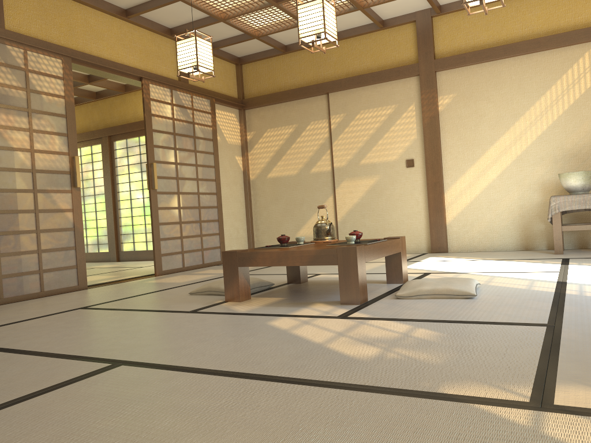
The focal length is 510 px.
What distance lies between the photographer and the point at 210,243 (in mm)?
6719

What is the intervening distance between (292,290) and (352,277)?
0.91m

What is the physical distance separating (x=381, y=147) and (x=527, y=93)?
1810mm

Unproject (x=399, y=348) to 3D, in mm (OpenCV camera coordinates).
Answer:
(414, 503, 2033)

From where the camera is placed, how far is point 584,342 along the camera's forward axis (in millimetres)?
1935

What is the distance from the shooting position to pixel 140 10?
5577 millimetres

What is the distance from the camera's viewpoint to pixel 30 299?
4465 mm

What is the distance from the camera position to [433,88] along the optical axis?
246 inches

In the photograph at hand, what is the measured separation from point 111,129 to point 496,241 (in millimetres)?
6570

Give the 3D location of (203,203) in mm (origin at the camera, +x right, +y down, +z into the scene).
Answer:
(-1192, -228, 6628)

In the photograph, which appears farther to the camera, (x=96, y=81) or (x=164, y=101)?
(x=96, y=81)

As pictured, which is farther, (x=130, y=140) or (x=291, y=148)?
(x=130, y=140)

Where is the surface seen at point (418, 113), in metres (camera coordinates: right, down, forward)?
(1.55, -1.36, 6.42)

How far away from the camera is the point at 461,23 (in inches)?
241

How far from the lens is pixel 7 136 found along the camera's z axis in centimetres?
438

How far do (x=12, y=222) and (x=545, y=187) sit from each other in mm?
5428

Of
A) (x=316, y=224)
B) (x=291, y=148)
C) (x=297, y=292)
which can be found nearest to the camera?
(x=297, y=292)

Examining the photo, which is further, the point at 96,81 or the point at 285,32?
the point at 96,81

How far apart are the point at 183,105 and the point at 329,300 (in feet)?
13.2

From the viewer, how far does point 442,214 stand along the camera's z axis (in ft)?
20.5

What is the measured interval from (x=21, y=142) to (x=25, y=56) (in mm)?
784

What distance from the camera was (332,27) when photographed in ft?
12.4

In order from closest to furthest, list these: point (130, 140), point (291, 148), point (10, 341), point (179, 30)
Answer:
point (10, 341), point (179, 30), point (291, 148), point (130, 140)
